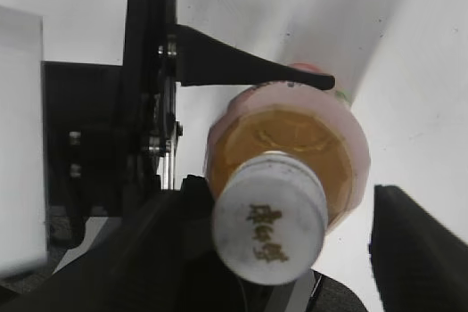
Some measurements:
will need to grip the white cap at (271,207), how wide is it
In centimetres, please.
2.9cm

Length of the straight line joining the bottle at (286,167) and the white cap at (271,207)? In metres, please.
0.012m

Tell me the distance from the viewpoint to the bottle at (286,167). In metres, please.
0.115m

